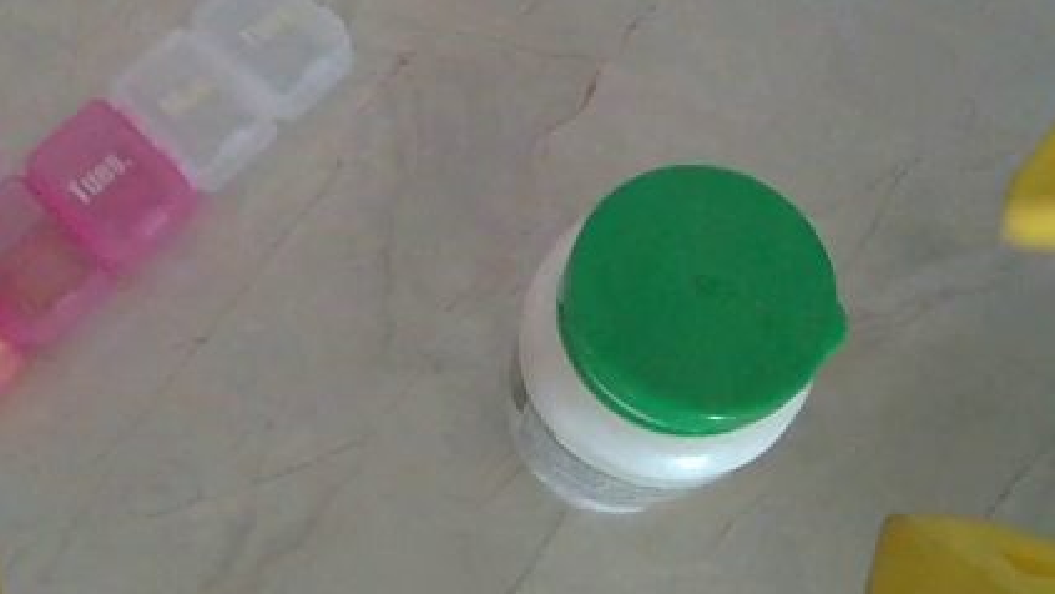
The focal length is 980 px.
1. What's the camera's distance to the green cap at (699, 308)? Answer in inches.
Around 5.6 inches.
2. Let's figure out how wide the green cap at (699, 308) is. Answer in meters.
Around 0.042 meters.
